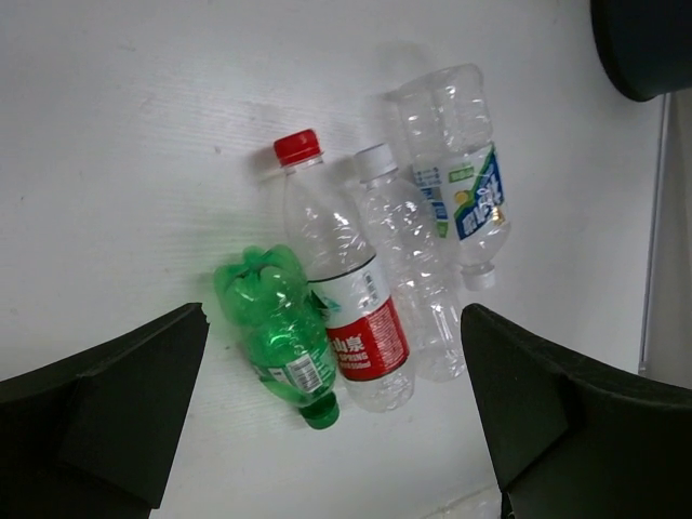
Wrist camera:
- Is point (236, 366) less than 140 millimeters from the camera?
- nope
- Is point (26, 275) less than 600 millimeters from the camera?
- yep
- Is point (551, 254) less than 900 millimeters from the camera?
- yep
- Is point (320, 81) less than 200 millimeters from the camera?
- nope
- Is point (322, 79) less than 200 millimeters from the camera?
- nope
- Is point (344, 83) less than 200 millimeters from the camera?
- nope
